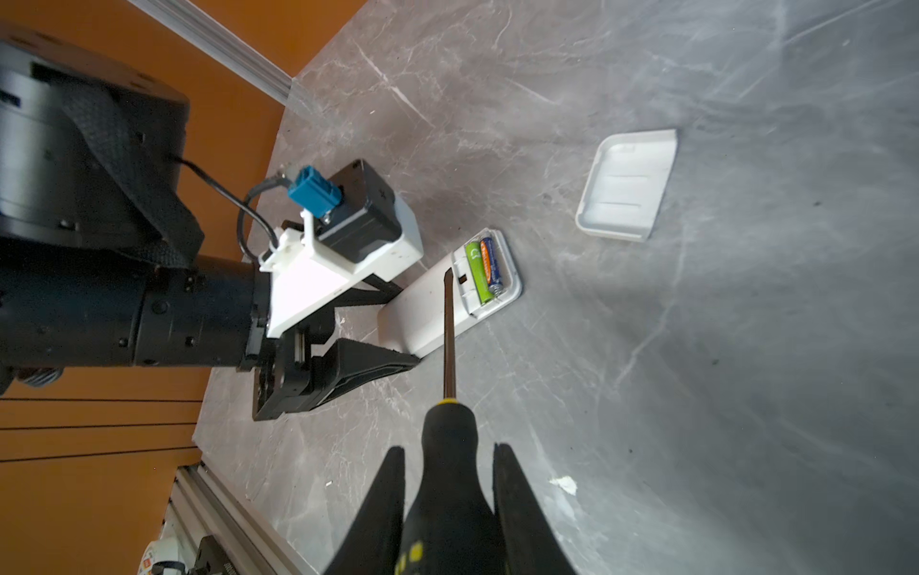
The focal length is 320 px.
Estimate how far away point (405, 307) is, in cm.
25.7
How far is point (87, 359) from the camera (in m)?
0.144
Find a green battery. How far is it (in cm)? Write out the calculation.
Position in the image: (474, 252)
Opposite edges: (470, 242), (487, 301)
Apparent span = sqrt((487 - 470)^2 + (301 - 242)^2) = 61 px
Real span: about 4.2 cm
Distance = focal length * real span / apparent span = 320 * 4.2 / 61 = 22.0 cm
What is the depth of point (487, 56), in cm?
29.4
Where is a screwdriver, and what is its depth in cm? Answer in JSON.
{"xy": [451, 528], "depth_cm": 6.4}
